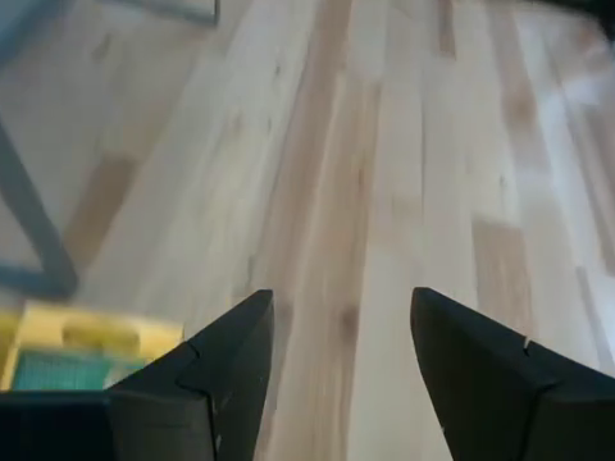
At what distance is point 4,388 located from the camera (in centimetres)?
17.1

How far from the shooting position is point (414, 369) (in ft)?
0.858

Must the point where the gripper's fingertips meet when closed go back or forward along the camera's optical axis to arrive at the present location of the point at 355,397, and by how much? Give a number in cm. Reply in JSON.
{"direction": "forward", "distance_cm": 13.5}

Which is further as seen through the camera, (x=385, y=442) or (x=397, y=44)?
(x=397, y=44)

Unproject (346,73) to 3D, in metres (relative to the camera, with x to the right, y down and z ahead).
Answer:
(0.040, -0.159, 0.420)

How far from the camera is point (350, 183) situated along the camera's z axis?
1.110 ft

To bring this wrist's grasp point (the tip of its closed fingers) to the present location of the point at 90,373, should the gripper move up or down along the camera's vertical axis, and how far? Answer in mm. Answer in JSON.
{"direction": "down", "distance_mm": 41}

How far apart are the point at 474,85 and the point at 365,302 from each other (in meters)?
0.308

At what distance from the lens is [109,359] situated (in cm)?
18.0

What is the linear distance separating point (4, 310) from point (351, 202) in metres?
0.237

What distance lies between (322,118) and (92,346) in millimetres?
270

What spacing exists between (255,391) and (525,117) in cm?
45.9

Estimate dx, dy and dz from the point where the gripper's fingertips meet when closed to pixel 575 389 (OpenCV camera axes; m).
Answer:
(0.027, 0.002, -0.052)

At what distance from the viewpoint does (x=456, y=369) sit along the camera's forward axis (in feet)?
0.265

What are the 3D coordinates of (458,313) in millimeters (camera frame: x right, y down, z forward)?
(32, 18, 88)

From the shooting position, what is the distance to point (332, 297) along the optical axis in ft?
0.912

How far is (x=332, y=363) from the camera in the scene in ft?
0.831

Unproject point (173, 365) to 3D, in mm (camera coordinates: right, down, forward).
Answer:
(-21, 21, 64)

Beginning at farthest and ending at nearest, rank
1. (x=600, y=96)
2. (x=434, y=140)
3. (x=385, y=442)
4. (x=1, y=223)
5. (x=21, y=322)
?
(x=600, y=96), (x=434, y=140), (x=1, y=223), (x=385, y=442), (x=21, y=322)

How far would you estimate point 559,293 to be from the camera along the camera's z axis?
31.7 cm

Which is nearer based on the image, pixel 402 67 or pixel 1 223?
pixel 1 223

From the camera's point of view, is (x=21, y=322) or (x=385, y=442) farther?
(x=385, y=442)

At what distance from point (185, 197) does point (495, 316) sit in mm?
238

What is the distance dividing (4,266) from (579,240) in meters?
0.431

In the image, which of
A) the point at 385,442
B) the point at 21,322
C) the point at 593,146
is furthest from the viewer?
the point at 593,146

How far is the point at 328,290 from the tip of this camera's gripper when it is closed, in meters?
0.173

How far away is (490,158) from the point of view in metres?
0.391
